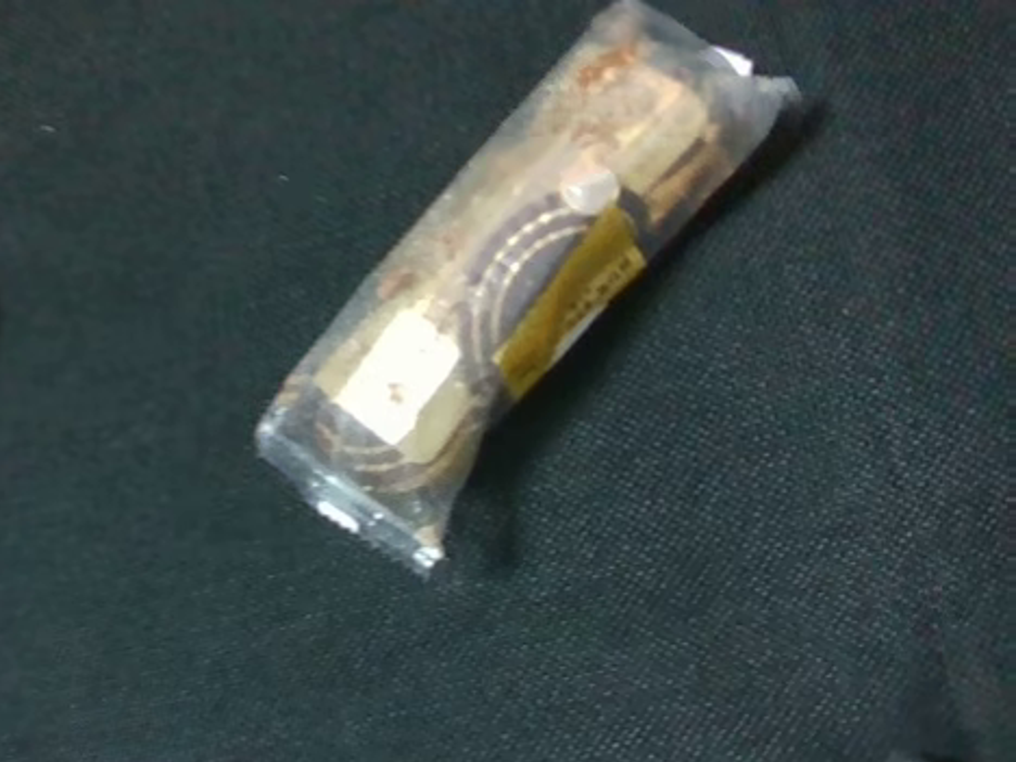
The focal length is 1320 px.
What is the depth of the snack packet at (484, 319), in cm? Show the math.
Real size ≈ 13.2 cm
Endpoints: (322, 518), (711, 42)
Size in pixels = √((711 - 322)² + (518 - 42)²) = 615 px
Depth = focal length × real size / size in pixels = 1320 × 13.2 / 615 = 28.3 cm
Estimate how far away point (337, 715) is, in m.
0.311
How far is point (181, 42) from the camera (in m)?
0.333
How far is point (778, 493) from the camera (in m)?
0.296
